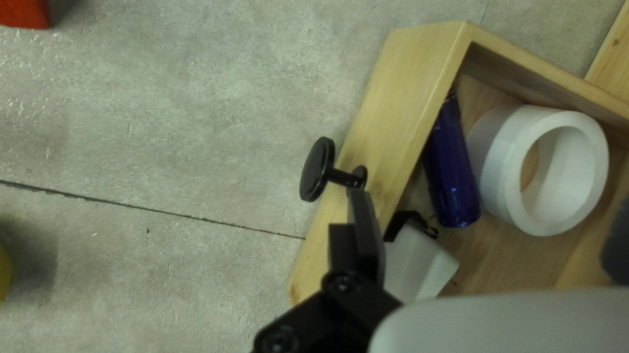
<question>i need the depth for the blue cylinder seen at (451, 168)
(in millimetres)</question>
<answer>223 mm.</answer>
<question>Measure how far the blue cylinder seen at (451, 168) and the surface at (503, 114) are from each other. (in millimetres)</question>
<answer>It's about 42 mm.</answer>
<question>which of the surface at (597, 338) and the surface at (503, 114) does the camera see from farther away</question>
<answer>Farther: the surface at (503, 114)</answer>
